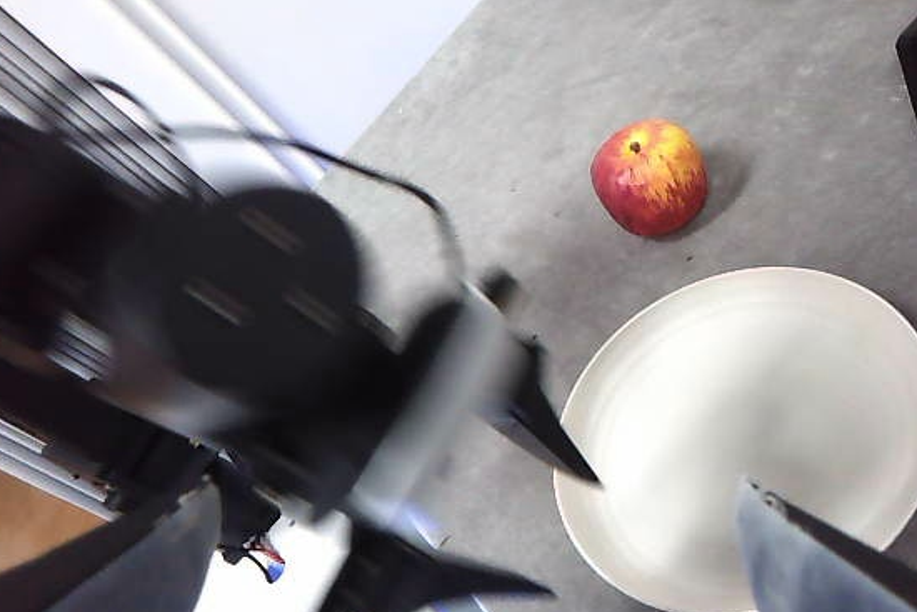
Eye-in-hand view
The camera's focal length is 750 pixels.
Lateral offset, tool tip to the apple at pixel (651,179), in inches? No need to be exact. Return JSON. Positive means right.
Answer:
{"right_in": 4}
